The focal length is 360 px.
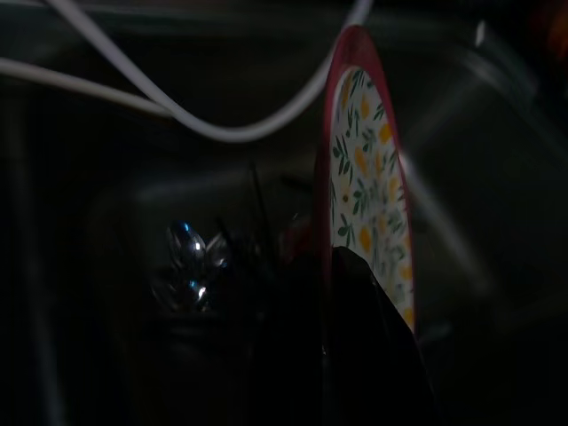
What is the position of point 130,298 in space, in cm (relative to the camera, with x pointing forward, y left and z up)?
(29.9, 13.0, -7.2)

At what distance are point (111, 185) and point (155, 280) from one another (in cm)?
9.2

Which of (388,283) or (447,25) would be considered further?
(447,25)

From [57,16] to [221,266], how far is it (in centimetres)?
22.7

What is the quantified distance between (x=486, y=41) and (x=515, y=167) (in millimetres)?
146

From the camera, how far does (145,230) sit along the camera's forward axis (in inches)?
13.20

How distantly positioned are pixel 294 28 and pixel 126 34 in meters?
0.131

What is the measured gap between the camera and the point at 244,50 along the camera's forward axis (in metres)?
0.284

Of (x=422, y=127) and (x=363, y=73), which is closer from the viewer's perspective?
(x=363, y=73)

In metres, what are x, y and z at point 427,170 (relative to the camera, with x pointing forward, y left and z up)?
(0.495, -0.191, 0.056)

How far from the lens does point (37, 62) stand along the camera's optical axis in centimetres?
19.6

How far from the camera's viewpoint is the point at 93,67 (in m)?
0.219

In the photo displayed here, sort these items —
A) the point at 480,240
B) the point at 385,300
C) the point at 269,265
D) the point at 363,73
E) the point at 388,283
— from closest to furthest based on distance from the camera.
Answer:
the point at 385,300
the point at 363,73
the point at 388,283
the point at 269,265
the point at 480,240

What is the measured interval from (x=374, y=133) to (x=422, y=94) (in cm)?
27.5

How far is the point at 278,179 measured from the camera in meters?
0.427

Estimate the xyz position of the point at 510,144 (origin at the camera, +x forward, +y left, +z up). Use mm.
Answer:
(409, -253, 77)

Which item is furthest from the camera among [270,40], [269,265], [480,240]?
[480,240]

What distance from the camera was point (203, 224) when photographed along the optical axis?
36.4 cm

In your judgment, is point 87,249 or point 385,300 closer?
point 385,300

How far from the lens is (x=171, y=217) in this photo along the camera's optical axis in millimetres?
352

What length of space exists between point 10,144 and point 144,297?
0.169 meters

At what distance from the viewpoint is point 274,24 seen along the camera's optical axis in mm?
281

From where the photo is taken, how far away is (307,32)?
304 millimetres
